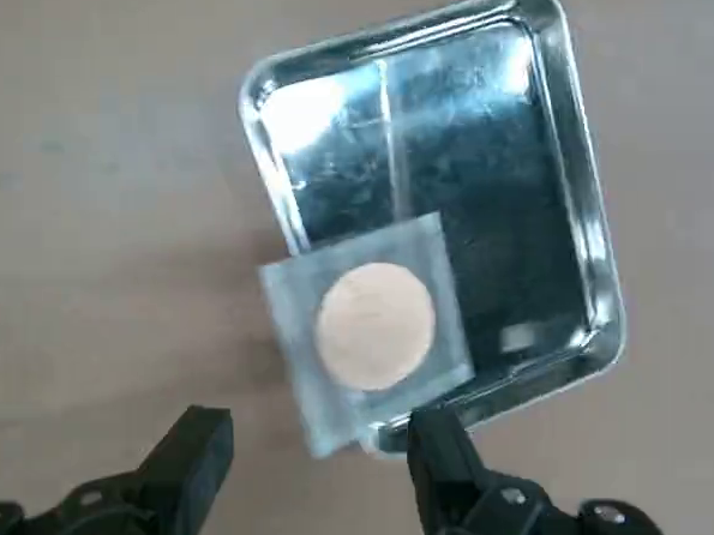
Query: Between the spot at column 23, row 366 and the tray at pixel column 565, row 194, which is nearer the lens?
Result: Should be the spot at column 23, row 366.
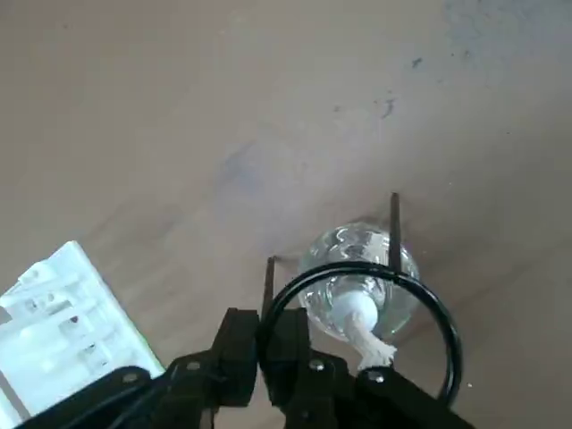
Query: Between the spot at column 510, row 267 and the spot at column 137, row 162, which is nearer the lens?
Result: Should be the spot at column 510, row 267.
